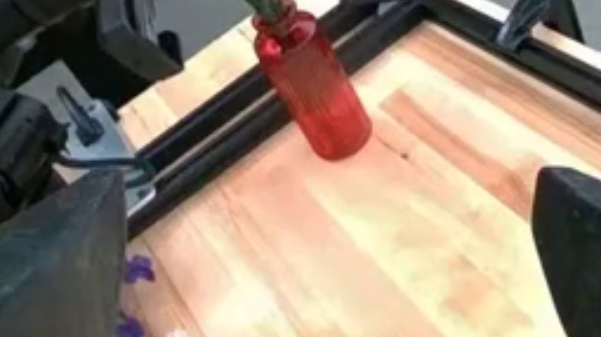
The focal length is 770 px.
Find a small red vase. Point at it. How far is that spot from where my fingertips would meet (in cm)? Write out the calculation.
Where the fingertips would meet: at (347, 200), depth ≈ 10.9 cm
Small red vase: at (293, 48), depth ≈ 53.1 cm
Ahead = object depth - fingertip depth = 53.1 - 10.9 = 42.2 cm
Right of the fingertips ≈ 0.3 cm
Down from the fingertips ≈ -3.4 cm
Distance = sqrt(ahead^2 + right^2 + down^2) = sqrt(42.2^2 + 0.3^2 + (-3.4)^2) = 42.3 cm
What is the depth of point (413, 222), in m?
0.521
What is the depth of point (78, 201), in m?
0.089
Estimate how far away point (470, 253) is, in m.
0.484
